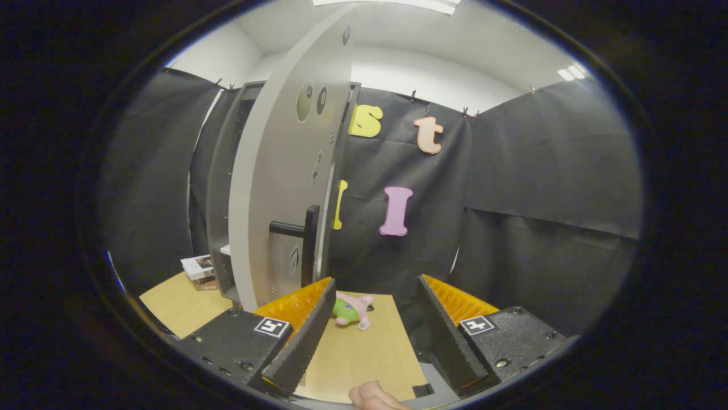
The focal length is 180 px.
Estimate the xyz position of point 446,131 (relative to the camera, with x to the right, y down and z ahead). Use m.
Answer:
(0.480, -0.533, 0.974)

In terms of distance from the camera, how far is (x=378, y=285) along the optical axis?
3.424 ft

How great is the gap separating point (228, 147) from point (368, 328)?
36.96 inches

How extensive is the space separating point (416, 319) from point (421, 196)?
100.2cm

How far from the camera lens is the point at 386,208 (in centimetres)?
101.0

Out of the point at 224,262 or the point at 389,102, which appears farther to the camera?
the point at 389,102

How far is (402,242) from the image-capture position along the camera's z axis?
3.364 feet

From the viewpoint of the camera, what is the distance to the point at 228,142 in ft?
1.366

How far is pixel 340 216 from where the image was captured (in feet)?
3.303

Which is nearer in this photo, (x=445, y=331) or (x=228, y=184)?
(x=445, y=331)

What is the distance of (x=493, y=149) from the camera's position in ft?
2.582

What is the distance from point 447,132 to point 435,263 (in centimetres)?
92.8

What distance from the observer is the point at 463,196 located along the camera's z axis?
99.9 centimetres

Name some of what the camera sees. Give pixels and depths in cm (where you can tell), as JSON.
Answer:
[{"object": "grey shoe cabinet", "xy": [224, 188], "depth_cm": 46.0}, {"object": "dark bar handle", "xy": [310, 237]}, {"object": "shoe cabinet door", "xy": [278, 188]}, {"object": "wooden table", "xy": [364, 359]}]

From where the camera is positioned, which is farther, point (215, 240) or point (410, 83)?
point (410, 83)

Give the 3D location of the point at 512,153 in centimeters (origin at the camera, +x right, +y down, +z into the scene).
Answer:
(70.4, -29.8, 65.2)

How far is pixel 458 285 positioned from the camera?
913mm

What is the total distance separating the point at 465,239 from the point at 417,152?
0.649 metres
